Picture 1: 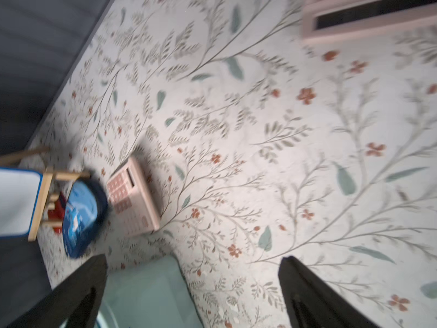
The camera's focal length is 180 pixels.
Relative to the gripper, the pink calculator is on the left.
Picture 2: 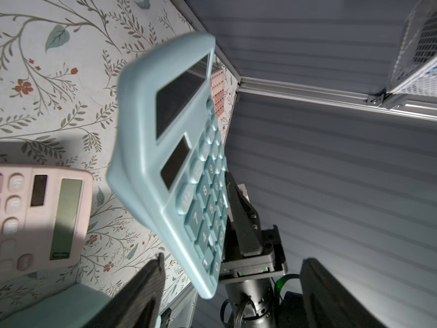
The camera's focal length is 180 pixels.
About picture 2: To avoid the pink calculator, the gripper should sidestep right.
